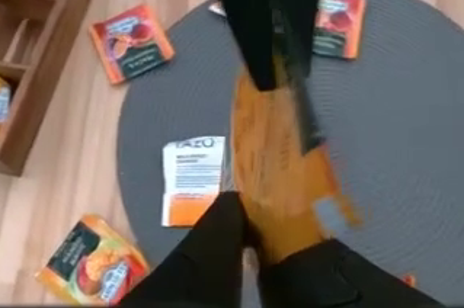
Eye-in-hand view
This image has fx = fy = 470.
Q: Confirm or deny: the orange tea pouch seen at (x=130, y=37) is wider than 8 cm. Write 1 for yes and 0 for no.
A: 0
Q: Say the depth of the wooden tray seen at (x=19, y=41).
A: 46.5 cm
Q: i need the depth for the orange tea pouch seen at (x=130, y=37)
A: 46.2 cm
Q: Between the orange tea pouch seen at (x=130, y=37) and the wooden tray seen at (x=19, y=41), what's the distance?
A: 11.0 cm
